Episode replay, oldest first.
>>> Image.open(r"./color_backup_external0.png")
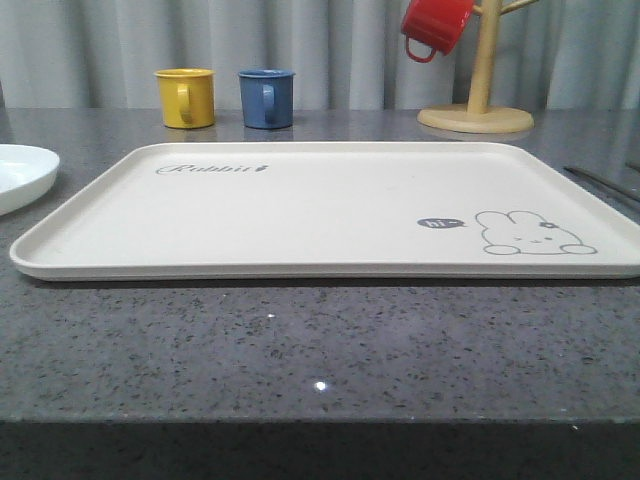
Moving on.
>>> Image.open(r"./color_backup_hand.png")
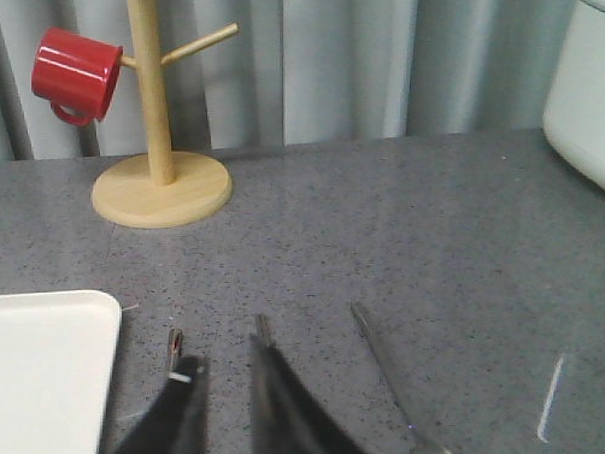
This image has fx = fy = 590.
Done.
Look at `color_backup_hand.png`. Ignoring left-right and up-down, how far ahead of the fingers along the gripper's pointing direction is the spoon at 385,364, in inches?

10.1 inches

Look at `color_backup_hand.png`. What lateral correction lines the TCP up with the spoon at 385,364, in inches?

4.3 inches to the right

